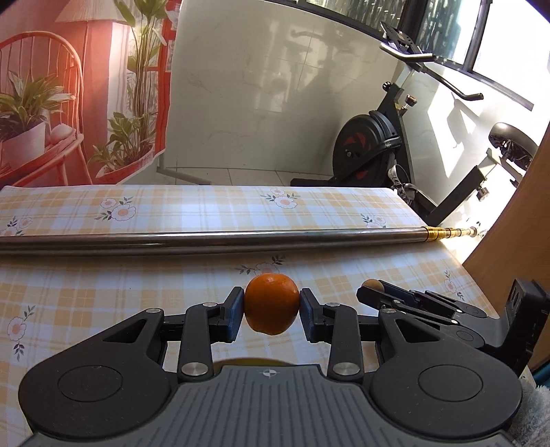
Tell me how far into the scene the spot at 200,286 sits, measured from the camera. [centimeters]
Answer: Around 27.6 centimeters.
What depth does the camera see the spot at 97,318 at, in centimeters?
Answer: Around 21.1 centimeters.
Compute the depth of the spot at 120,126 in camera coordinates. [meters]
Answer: Around 0.737 meters.
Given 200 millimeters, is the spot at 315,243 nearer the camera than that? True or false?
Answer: False.
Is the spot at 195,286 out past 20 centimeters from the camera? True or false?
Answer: True.
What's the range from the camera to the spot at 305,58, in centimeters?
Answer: Around 111.2 centimeters.
